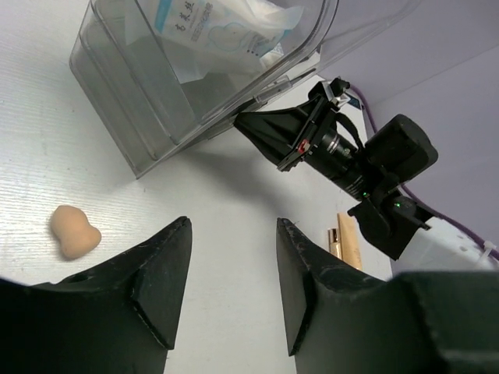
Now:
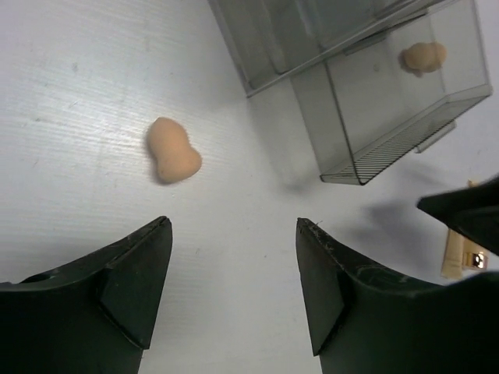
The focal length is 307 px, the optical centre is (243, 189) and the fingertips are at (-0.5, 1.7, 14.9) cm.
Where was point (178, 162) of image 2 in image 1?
[79, 239]
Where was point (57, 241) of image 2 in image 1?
out of view
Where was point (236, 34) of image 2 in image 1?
[120, 133]
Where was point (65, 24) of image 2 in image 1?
out of view
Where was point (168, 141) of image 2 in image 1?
[69, 223]
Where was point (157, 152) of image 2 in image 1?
[59, 234]
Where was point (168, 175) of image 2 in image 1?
[71, 252]
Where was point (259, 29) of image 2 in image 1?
[134, 130]
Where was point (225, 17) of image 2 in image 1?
[110, 121]
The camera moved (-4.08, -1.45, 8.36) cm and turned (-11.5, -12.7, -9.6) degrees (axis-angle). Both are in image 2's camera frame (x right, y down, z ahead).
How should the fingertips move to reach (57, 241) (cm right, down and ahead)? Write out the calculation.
In image 1: out of view, so can't triangulate
Depth by eye ≈ 24.1 cm
Right of the camera ≈ -14.8 cm
Down from the camera ≈ 4.1 cm
From the fingertips = (right, down, depth) - fingertips = (-14.8, 4.1, 24.1) - (-0.5, 1.7, 14.9) = (-14.3, 2.4, 9.2) cm
Would the fingertips close on that exact spot? no
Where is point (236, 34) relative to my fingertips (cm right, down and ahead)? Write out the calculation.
In image 1: (120, 133)
Lens distortion: small
Without the rotation = (120, 133) rotated by (11.5, 12.7, 9.6) degrees = (204, 57)
Parallax in x = 204 - 236 = -32 px
Pixels from centre = 204 - 243 = -39 px
Depth = (focal length · move right - pixels from centre · move ahead) / parallax = (307 · (-4.08) - (-39) · 8.36) / (-32) = (-1252.56 - (-326.04)) / (-32) = -926.52 / (-32) = 29.0 cm
Right of the camera ≈ -0.7 cm
Down from the camera ≈ -14.9 cm
From the fingertips = (right, down, depth) - fingertips = (-0.7, -14.9, 29.0) - (-0.5, 1.7, 14.9) = (-0.2, -16.6, 14.1) cm
Would the fingertips close on that exact spot? no
